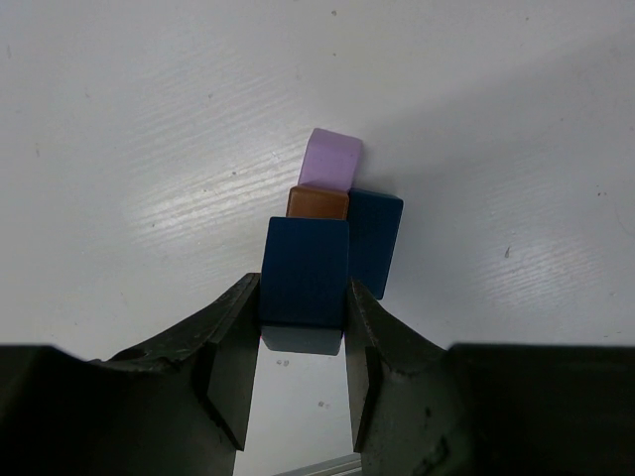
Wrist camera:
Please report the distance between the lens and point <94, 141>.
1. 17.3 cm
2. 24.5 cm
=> 2. 24.5 cm
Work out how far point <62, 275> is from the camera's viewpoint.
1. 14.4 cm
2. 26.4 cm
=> 2. 26.4 cm
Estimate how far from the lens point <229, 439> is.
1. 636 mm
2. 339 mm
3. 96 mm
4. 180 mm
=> 3. 96 mm
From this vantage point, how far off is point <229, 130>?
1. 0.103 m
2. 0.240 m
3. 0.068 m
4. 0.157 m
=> 2. 0.240 m
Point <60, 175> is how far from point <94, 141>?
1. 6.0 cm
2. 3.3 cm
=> 2. 3.3 cm
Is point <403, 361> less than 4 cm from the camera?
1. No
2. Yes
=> 1. No
